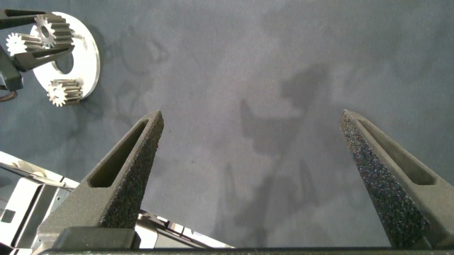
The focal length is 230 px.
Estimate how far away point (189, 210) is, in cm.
37.7
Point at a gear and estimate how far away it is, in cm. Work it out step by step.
Pixel: (64, 88)
Edges: (64, 79), (64, 105)
Apparent size = 105 - 79 = 26 px
Physical size ≈ 4.0 cm
Distance = focal length * physical size / apparent size = 230 * 4.0 / 26 = 35.4 cm
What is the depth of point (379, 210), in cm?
9.2
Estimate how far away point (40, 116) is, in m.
0.426
